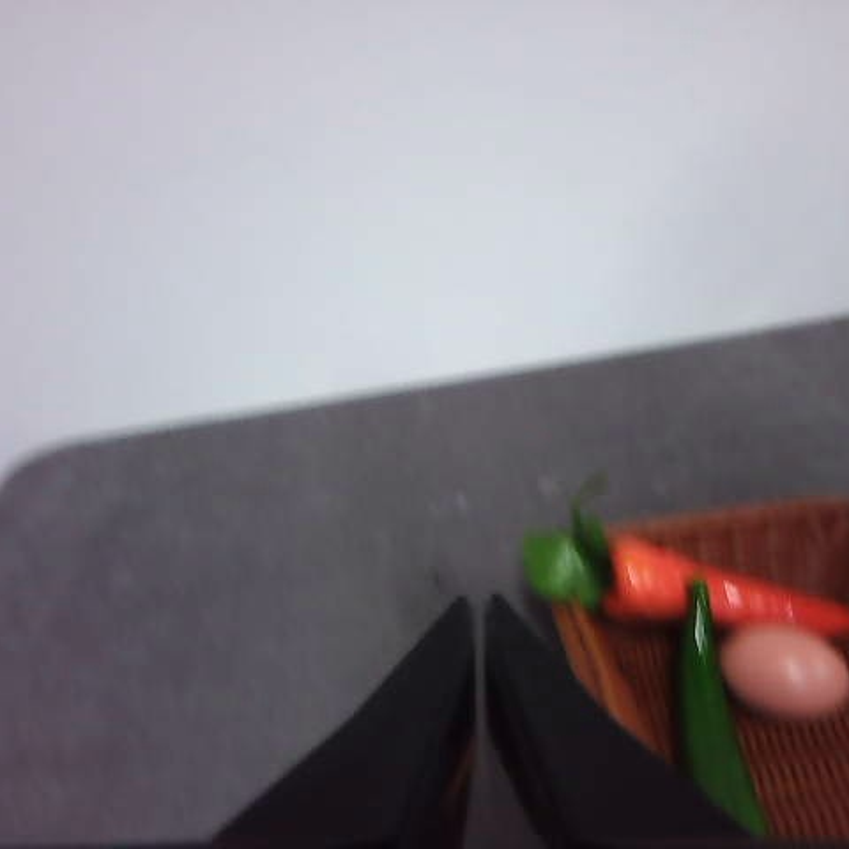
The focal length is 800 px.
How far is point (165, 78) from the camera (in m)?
0.611
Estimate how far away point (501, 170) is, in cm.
68.7
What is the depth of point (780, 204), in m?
0.746
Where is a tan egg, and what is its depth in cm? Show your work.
Pixel: (782, 671)
Opposite edges: (785, 625), (785, 717)
Size in the image = 717 - 625 = 92 px
Physical size ~ 4.2 cm
Distance from the camera = focal length * physical size / size in the image = 800 * 4.2 / 92 = 36.5 cm
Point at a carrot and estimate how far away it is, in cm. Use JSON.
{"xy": [653, 575], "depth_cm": 40.9}
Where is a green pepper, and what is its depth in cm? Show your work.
Pixel: (711, 750)
Opposite edges: (680, 720), (728, 708)
Size in the image = sqrt((728 - 680)**2 + (720 - 708)**2) = 49 px
Physical size ~ 2.3 cm
Distance from the camera = focal length * physical size / size in the image = 800 * 2.3 / 49 = 37.6 cm
